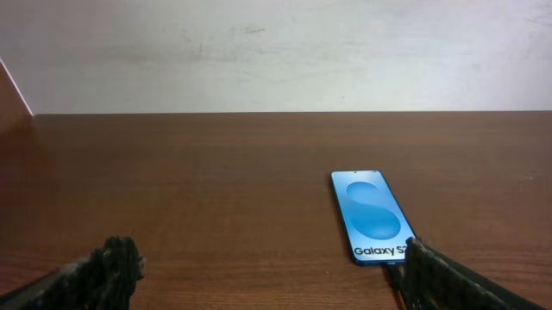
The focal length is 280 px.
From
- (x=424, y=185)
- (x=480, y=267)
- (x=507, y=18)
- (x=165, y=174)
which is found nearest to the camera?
(x=480, y=267)

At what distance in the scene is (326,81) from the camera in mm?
589

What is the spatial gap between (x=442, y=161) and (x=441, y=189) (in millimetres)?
78

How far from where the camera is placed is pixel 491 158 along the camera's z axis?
1.491ft

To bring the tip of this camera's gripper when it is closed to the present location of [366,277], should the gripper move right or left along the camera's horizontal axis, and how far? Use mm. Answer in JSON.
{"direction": "right", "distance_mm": 90}

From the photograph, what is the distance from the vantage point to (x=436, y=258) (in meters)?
0.081

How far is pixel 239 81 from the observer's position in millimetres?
592

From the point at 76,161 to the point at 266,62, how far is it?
1.269 ft

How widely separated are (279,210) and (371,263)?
0.125m

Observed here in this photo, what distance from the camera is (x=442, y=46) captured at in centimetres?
54.8

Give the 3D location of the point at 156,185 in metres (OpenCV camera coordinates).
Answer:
(-0.174, 0.044, 0.406)

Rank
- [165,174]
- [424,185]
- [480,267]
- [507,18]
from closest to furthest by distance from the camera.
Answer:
[480,267] < [424,185] < [165,174] < [507,18]

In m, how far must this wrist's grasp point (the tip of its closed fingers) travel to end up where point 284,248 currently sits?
0.222

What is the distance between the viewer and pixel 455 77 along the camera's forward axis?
579 mm

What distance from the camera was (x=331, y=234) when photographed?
0.322 metres

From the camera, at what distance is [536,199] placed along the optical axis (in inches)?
14.45

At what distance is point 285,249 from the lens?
0.305m

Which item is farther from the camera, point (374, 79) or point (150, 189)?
point (374, 79)

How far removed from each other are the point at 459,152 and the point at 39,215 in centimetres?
62.8

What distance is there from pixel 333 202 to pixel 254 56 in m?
0.349

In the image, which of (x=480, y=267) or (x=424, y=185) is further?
(x=424, y=185)

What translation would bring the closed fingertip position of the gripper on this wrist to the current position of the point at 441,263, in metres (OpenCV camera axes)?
(0.047, -0.003, -0.017)

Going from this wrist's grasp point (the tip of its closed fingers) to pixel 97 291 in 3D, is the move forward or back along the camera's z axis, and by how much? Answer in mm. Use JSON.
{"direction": "back", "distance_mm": 21}

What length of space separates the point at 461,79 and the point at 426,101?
0.076 m

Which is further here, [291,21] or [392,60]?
[392,60]

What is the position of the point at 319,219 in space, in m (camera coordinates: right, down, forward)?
(0.052, 0.078, 0.344)

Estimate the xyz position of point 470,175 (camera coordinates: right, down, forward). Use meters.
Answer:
(0.290, 0.030, 0.416)
